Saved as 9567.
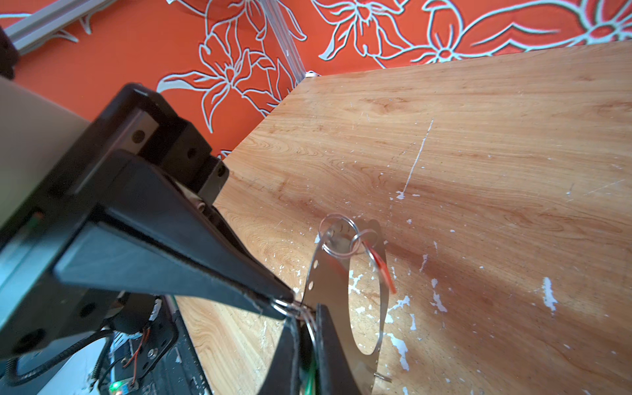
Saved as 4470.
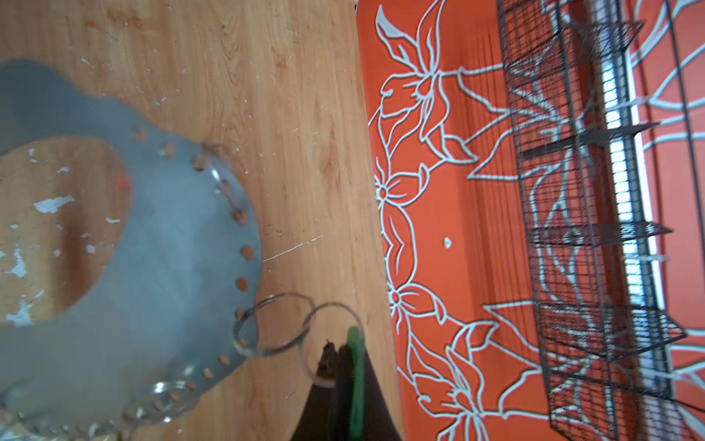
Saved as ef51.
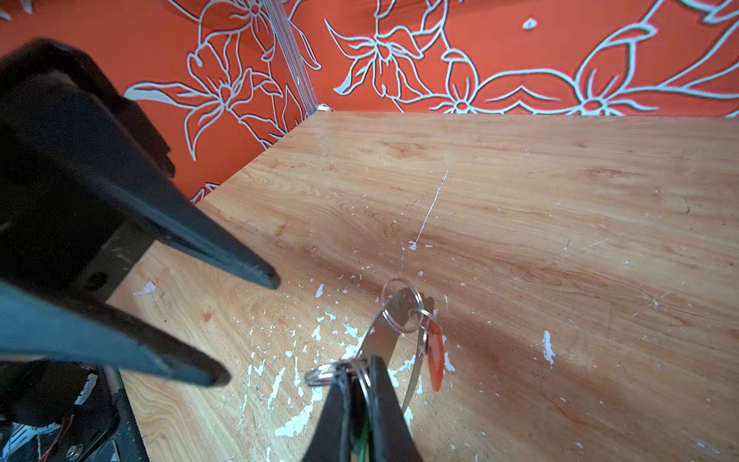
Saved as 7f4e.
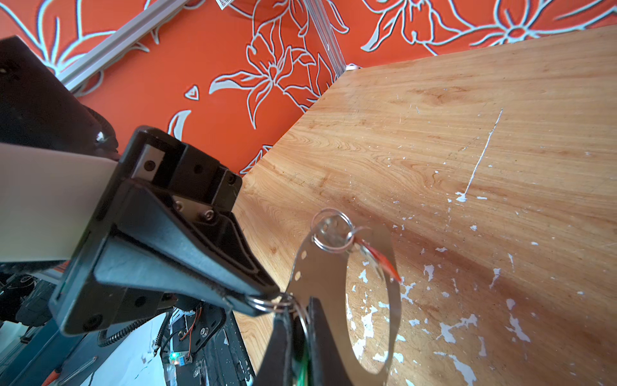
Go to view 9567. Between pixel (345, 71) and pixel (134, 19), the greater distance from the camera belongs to pixel (345, 71).
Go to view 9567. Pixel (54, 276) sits 0.075m from the camera.
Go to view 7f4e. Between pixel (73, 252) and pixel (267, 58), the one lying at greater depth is pixel (267, 58).
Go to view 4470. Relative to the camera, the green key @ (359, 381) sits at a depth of 0.074m.
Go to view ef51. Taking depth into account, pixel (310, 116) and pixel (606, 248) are 0.806m apart.
